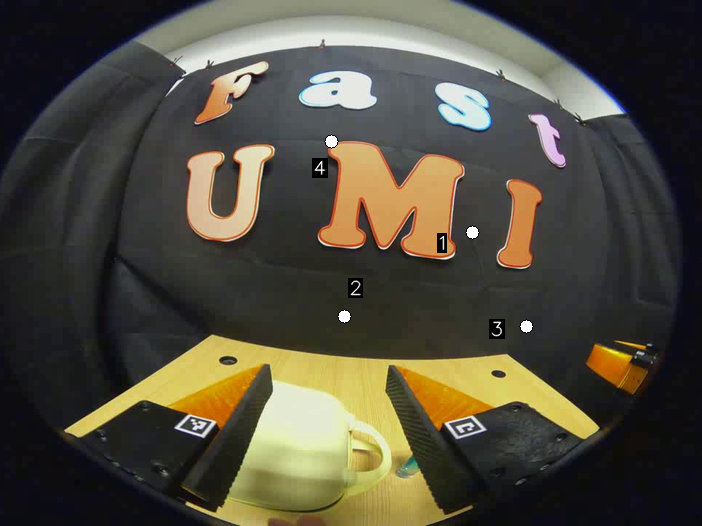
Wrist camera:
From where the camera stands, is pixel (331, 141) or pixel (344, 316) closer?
pixel (331, 141)
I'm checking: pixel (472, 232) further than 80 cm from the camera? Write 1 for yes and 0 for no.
0
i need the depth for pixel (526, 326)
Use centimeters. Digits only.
54.0
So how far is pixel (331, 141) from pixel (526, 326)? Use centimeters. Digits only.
79.1
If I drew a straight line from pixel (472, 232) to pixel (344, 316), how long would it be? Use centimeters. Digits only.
40.2
